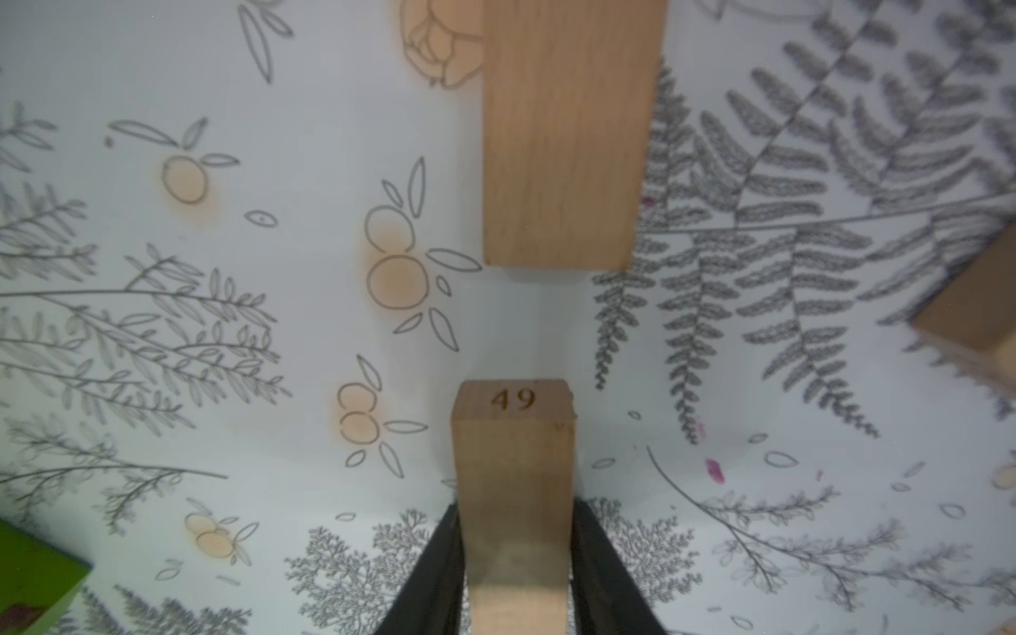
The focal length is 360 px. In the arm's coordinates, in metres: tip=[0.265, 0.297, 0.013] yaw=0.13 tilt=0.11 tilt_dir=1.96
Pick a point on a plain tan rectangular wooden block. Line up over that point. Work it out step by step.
Plain tan rectangular wooden block: at (513, 419)
Where the gripper would land: (515, 522)
Gap right in the image ≈ 0.000 m
Gap up in the image ≈ 0.038 m
Image right, in the arm's axes = (cos(yaw), sin(yaw)) = (cos(0.13), sin(0.13)) = (0.992, 0.130)
Image up, in the arm's axes = (-sin(yaw), cos(yaw)) = (-0.130, 0.992)
Move = gap right * image right + gap up * image up = 0.000 * (0.992, 0.130) + 0.038 * (-0.130, 0.992) = (-0.005, 0.038) m
New position = tip + move = (0.265, 0.297) + (-0.005, 0.038) = (0.260, 0.335) m
Distance to move = sqrt((-0.005)^2 + 0.038^2) = 0.038 m
Lined up to begin with (within 0.02 m)? 0.038 >= 0.02, so no
